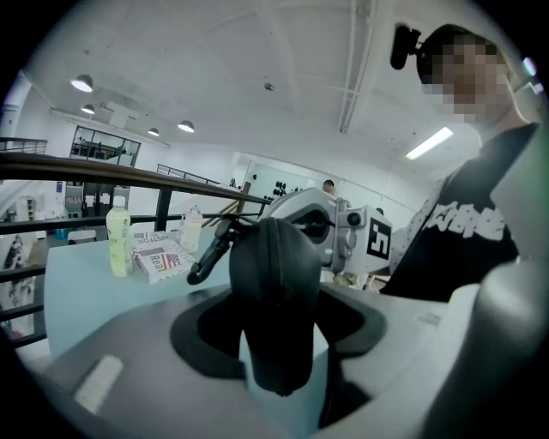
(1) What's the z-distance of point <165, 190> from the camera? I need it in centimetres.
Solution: roughly 55.2 cm
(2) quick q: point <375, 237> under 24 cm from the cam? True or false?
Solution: true
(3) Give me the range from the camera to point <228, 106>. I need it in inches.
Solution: roughly 130.9 in
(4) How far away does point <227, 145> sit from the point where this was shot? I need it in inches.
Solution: roughly 152.5 in
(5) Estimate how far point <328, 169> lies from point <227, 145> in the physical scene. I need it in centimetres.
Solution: roughly 333.4 cm
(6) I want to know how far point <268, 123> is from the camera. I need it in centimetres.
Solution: roughly 342.6 cm
